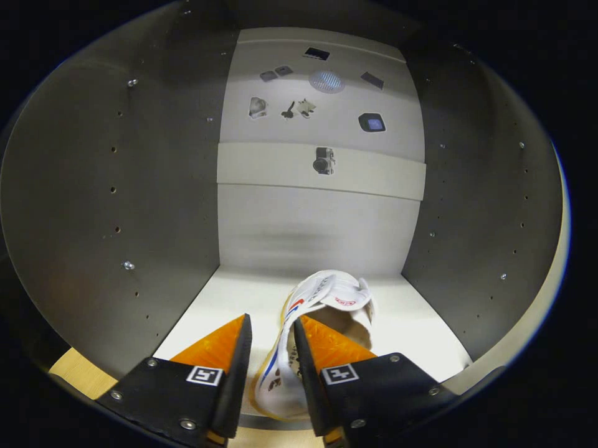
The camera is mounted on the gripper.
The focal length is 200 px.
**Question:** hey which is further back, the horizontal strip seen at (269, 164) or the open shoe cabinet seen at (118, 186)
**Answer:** the horizontal strip

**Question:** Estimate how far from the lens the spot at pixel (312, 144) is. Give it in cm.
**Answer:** approx. 29.8 centimetres

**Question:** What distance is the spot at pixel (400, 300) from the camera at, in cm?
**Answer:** approx. 26.6 centimetres

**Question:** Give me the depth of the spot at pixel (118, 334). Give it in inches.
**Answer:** approx. 3.2 inches

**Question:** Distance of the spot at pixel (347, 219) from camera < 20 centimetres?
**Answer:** no

